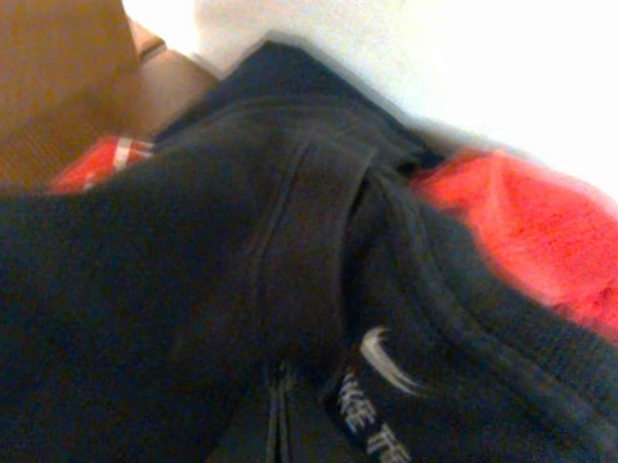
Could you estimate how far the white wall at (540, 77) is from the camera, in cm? 14.9 centimetres
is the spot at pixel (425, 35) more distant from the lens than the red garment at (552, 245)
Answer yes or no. yes
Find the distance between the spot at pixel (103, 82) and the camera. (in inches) 10.2 inches
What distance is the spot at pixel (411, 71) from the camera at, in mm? 180 millimetres
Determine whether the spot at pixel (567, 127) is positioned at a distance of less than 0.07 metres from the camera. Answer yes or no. no
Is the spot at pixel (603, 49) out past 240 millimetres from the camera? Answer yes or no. no
